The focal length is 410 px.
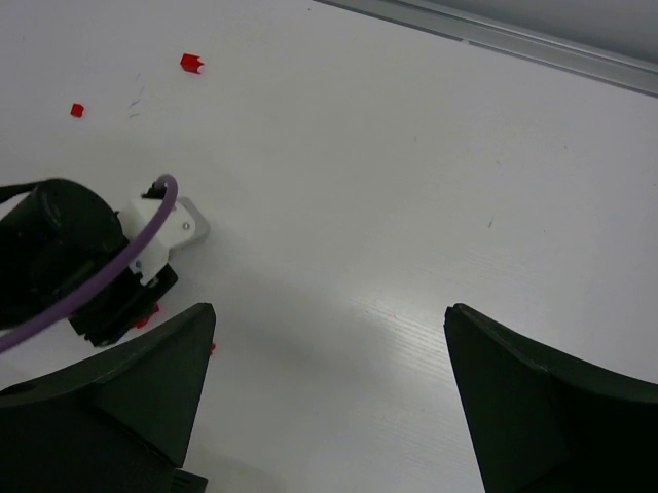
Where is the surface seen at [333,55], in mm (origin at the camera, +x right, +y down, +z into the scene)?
(-4, -248, 509)

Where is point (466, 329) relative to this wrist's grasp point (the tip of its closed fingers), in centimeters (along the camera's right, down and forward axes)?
(4.3, 0.3, -2.3)

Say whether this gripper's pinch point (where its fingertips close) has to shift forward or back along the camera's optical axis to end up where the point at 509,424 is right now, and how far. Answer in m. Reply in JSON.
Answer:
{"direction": "back", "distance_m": 0.052}

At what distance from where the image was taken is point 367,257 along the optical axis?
0.463 metres

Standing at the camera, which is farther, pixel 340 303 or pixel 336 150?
pixel 336 150

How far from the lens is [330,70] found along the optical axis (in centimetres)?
50.6

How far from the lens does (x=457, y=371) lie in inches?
5.39

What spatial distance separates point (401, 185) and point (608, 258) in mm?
243

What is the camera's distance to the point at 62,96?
1.738ft

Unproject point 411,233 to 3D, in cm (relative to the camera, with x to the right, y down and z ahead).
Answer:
(8.6, -2.0, 46.4)

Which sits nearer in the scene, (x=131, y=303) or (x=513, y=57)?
(x=131, y=303)

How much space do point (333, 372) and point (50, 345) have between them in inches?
13.12

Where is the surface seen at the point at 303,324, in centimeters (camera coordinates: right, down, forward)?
(-3.7, 8.1, 45.4)

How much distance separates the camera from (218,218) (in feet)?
1.588

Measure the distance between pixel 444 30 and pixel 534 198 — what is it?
0.239 meters

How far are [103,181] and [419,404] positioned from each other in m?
0.463

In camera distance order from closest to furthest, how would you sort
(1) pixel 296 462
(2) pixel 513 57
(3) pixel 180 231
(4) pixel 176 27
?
(3) pixel 180 231 < (1) pixel 296 462 < (2) pixel 513 57 < (4) pixel 176 27

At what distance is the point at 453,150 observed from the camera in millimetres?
478

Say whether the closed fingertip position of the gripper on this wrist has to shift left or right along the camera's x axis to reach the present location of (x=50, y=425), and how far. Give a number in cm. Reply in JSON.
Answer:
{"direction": "left", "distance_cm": 4.2}

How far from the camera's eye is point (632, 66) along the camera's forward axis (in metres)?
0.478

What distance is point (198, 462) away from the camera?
17.13 inches

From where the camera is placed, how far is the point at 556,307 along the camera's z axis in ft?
1.441

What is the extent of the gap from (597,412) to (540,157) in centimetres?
46.9

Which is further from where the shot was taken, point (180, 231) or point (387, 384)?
point (387, 384)

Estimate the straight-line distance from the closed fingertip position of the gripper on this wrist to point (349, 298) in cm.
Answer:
30.9

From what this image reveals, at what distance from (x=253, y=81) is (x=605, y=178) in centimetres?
43.7

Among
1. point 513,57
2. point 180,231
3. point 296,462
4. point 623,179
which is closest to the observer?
point 180,231
